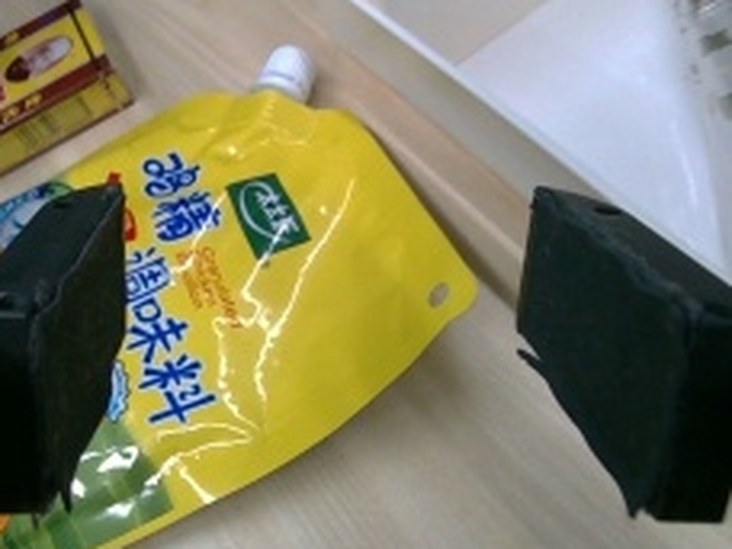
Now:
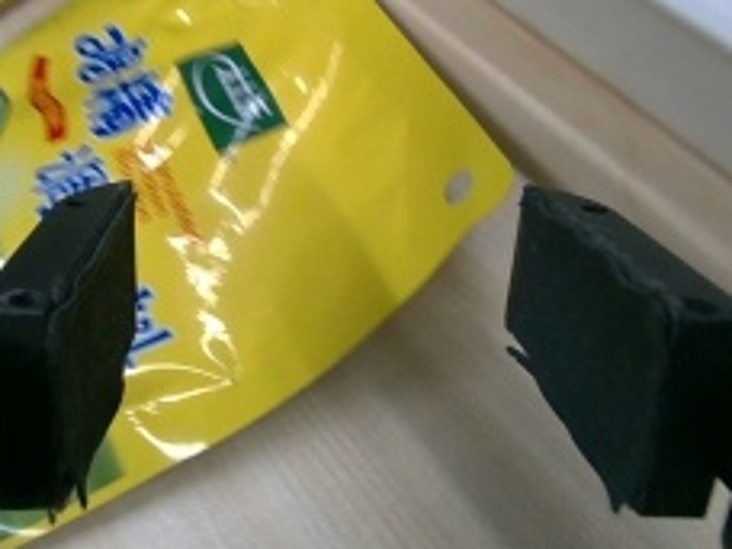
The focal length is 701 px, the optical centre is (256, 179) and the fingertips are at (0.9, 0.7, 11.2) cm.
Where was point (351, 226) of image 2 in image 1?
[358, 320]
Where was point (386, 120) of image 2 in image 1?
[387, 241]
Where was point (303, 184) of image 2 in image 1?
[322, 287]
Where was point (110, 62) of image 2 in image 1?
[171, 181]
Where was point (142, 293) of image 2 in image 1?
[193, 365]
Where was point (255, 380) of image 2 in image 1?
[278, 437]
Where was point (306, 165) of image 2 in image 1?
[325, 272]
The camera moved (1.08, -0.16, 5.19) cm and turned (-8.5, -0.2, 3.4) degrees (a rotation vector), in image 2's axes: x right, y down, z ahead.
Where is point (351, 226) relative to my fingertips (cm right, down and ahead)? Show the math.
Match in image 1: (358, 320)
Lens distortion: small
With the camera's turn undone = (358, 320) rotated by (8.5, 0.2, -3.4) degrees = (364, 208)
Shift in y = 208 - 226 = -18 px
Pixels from centre = 208 - 179 = 29 px
Depth = (focal length · move down - pixels from centre · move ahead) / shift = (701 · (-0.16) - 29 · 5.19) / (-18) = (-112.16 - 150.51) / (-18) = -262.67 / (-18) = 14.6 cm
Right of the camera = (x - centre x) · depth / focal length = (351 - 256) · 14.6 / 701 = 2.0 cm
Down from the camera = (y - centre y) · depth / focal length = (226 - 179) · 14.6 / 701 = 1.0 cm
From the fingertips = (right, down, depth) - fingertips = (2.0, 1.0, 14.6) - (0.9, 0.7, 11.2) = (1.1, 0.3, 3.4) cm
Between the fingers? no
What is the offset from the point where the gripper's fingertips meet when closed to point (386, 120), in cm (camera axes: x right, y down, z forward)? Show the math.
Match in image 1: (387, 241)
Lens distortion: small
With the camera's turn undone = (387, 241) rotated by (8.5, 0.2, -3.4) degrees = (390, 129)
Shift in y = 129 - 120 = 9 px, too small to triangulate
Depth ≈ 15.9 cm
Right of the camera = (x - centre x) · depth / focal length = (386 - 256) · 15.9 / 701 = 2.9 cm
Down from the camera = (y - centre y) · depth / focal length = (120 - 179) · 15.9 / 701 = -1.3 cm
From the fingertips = (right, down, depth) - fingertips = (2.9, -1.3, 15.9) - (0.9, 0.7, 11.2) = (2.0, -2.0, 4.7) cm
Between the fingers? no
